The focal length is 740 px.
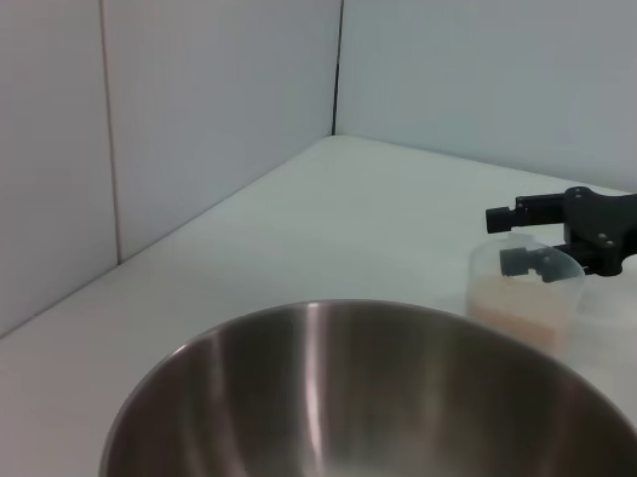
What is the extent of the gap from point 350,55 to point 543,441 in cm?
60.4

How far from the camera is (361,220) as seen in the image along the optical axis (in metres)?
0.69

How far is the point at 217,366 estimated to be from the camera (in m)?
0.36

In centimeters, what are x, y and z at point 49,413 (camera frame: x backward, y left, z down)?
(-44.0, 15.9, 10.3)

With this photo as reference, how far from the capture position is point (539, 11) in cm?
75.7

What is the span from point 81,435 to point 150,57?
28.7 centimetres

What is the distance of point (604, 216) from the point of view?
1.627 ft

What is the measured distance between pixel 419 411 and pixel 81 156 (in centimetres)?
29.9

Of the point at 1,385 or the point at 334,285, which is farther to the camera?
the point at 334,285

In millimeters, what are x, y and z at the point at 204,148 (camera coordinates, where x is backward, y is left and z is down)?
(-665, 103, -82)

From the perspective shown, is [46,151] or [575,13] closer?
[46,151]

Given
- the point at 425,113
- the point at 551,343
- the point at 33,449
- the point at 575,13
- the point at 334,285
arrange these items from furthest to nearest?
the point at 425,113 → the point at 575,13 → the point at 334,285 → the point at 551,343 → the point at 33,449

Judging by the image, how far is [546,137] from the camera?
0.81m

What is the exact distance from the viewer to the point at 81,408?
446mm

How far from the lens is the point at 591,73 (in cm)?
76.1

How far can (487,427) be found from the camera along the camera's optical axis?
14.86 inches

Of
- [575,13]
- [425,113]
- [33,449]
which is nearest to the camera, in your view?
[33,449]

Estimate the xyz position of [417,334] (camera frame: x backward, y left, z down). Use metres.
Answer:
(-0.394, -0.052, 0.051)

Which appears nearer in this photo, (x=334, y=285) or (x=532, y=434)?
(x=532, y=434)

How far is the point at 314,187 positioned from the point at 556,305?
34.6cm

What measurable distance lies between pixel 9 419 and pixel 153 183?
236 millimetres

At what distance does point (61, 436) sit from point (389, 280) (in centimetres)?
28.0

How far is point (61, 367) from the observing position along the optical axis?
47.8 cm
